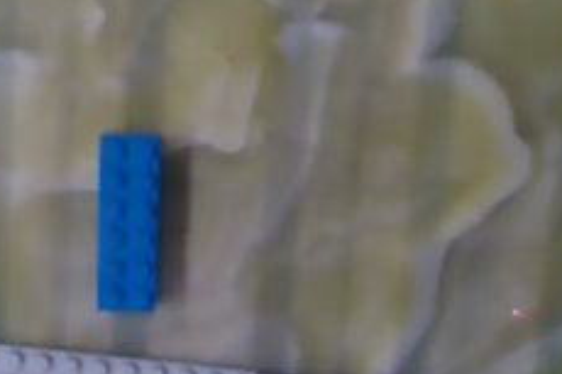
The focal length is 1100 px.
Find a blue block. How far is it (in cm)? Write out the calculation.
Pixel: (128, 150)
Edges: (127, 312), (132, 136)
Size in the image = sqrt((132 - 127)**2 + (312 - 136)**2) = 176 px
Actual size ~ 4.8 cm
Distance = focal length * actual size / size in the image = 1100 * 4.8 / 176 = 30.0 cm
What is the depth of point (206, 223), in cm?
30.6
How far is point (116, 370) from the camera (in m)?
0.309
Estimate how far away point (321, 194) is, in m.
0.305
